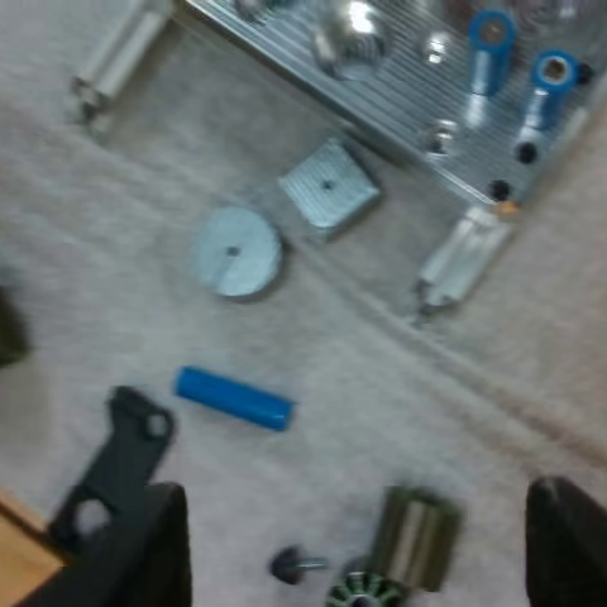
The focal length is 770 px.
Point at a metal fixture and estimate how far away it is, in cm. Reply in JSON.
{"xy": [237, 256], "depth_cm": 41.4}
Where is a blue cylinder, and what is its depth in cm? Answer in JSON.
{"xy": [243, 401], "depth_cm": 42.0}
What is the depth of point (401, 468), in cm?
41.8
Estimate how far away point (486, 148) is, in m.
0.370
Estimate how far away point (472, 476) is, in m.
0.413
